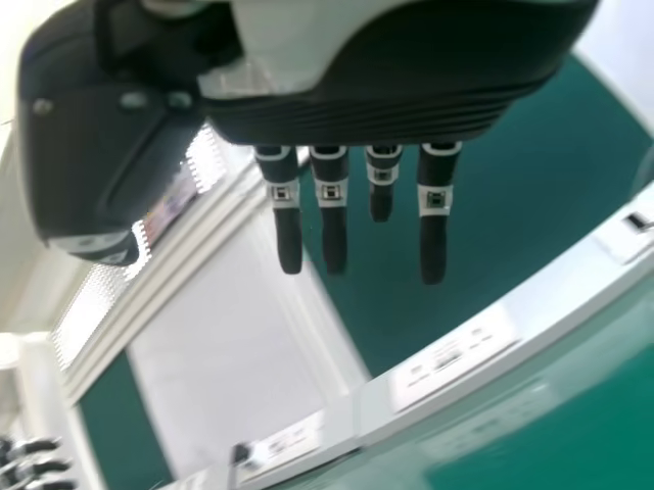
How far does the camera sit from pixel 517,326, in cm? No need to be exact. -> ~51 cm.
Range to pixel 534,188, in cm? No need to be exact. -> ~57 cm.
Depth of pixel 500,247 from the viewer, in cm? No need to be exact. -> ~59 cm.
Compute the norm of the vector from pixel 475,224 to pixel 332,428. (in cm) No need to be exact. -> ~44 cm.
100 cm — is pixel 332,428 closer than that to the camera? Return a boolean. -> True
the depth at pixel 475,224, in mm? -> ~616 mm.
